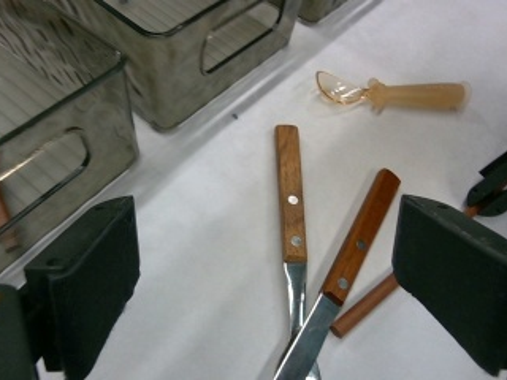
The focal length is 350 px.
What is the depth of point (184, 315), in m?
0.176
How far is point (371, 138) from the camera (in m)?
0.255
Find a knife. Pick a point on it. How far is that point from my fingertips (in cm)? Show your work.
Where the fingertips would meet: at (268, 213), depth ~ 11.4 cm
Knife: at (304, 345), depth ~ 17.2 cm
Ahead = object depth - fingertip depth = 17.2 - 11.4 = 5.8 cm
Right of the fingertips ~ 2.3 cm
Down from the fingertips ~ 7.0 cm
Straight-line distance = sqrt(ahead**2 + right**2 + down**2) = sqrt(5.8**2 + 2.3**2 + 7.0**2) = 9.4 cm
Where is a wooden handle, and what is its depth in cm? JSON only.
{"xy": [343, 273], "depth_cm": 18.8}
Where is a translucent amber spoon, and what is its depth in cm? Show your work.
Position in the image: (431, 95)
Edge pixels: (319, 88), (464, 100)
Span in the image = sqrt((464 - 319)**2 + (100 - 88)**2) = 145 px
Physical span ~ 11.6 cm
Depth = focal length * physical span / span in the image = 350 * 11.6 / 145 = 28.0 cm
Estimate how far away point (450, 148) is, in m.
0.261
